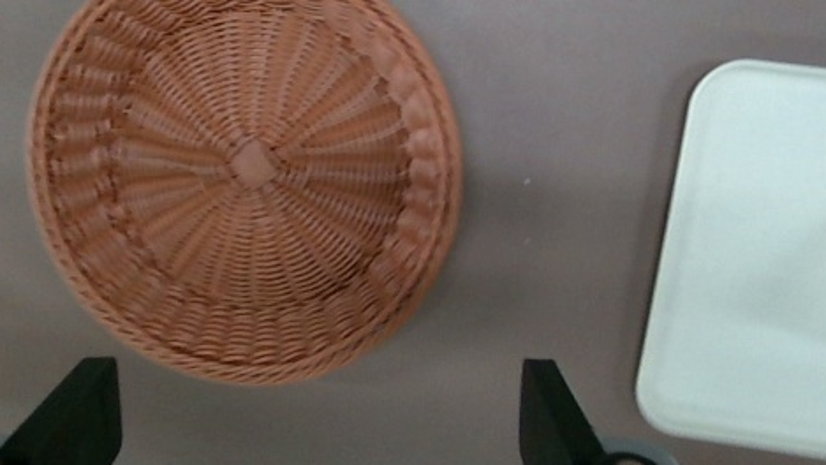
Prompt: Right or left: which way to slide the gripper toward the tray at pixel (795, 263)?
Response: I'd say right.

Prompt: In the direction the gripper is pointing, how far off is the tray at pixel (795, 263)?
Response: It's 0.294 m.

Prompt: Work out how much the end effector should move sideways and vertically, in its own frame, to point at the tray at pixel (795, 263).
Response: You'd move 0.303 m to the right and 0.076 m down.

